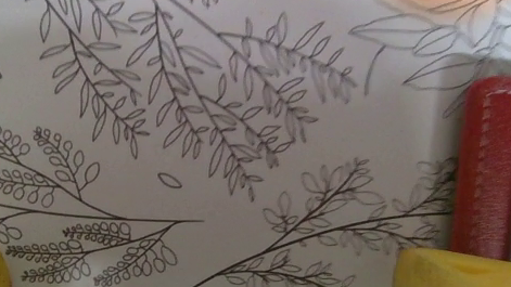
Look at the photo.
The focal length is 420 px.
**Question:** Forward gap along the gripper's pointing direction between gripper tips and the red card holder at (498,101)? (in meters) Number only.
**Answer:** 0.016

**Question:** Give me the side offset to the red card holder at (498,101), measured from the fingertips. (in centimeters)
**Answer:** 6.3 right

